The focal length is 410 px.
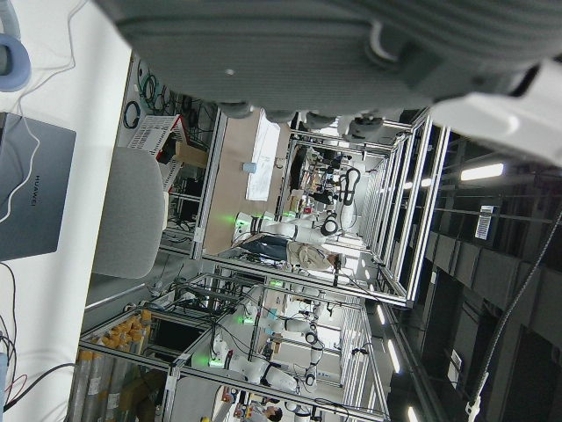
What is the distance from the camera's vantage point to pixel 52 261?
3.211 ft

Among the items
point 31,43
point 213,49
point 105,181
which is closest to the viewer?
point 213,49

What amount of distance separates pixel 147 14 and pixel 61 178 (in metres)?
0.997

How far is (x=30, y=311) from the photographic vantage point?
0.962m

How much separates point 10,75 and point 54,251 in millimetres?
406

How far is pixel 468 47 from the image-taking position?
8.0cm

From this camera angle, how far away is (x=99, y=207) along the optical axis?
3.481ft

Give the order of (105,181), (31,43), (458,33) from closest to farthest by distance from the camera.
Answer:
(458,33) → (31,43) → (105,181)

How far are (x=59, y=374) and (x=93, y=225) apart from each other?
0.393 m

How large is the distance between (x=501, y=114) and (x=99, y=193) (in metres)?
1.088

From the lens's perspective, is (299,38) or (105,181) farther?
(105,181)

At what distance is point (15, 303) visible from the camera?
3.067ft

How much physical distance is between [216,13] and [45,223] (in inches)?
40.02

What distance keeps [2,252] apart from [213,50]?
0.993m

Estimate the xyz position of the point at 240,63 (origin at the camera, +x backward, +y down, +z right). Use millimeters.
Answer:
(-103, -37, -11)

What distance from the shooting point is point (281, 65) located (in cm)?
10.1

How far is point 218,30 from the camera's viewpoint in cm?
9.2

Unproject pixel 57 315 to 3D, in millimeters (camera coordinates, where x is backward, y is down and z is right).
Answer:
(-1010, 264, -560)

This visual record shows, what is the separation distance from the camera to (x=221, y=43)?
96 millimetres

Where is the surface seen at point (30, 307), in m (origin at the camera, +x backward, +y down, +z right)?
(-0.960, 0.232, -0.598)

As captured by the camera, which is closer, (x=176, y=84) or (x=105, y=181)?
(x=176, y=84)

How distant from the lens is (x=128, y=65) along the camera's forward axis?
1.065 metres

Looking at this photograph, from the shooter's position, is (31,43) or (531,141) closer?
(531,141)
